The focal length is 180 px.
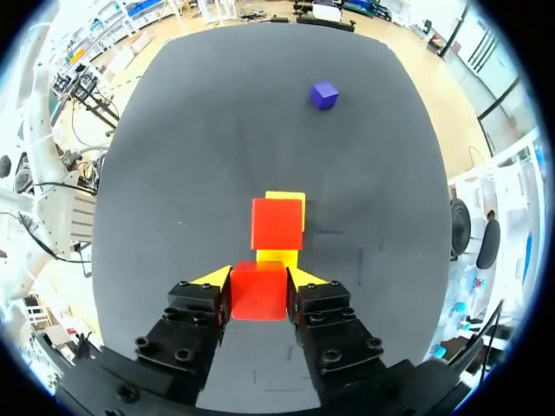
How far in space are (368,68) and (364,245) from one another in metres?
0.37

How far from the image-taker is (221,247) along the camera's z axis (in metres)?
0.22

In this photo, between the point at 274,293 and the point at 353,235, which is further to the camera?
the point at 353,235

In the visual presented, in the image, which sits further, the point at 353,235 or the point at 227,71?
the point at 227,71

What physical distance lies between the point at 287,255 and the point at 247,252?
0.349 feet

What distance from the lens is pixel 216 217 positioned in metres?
0.23

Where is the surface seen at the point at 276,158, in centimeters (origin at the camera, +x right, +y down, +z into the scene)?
(1.5, -5.8, 23.9)

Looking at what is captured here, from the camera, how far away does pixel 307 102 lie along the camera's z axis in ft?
0.84

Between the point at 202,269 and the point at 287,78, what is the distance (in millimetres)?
332

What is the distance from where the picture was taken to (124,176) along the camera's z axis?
252 mm

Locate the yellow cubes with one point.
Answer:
(286, 195)

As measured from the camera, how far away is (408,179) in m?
0.22

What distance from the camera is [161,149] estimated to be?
25.5 cm

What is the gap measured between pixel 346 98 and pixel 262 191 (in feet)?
0.71

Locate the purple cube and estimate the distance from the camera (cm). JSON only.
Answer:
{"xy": [324, 94], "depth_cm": 22.4}

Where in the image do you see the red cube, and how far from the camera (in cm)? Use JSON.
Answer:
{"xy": [278, 224], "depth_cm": 10.6}

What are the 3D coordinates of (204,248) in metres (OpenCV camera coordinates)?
(-0.078, 0.060, 0.221)

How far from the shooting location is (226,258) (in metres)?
0.22

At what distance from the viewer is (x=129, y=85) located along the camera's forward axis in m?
1.42

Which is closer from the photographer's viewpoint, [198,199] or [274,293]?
[274,293]

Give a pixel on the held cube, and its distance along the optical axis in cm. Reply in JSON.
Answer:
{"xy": [257, 293], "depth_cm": 8.9}
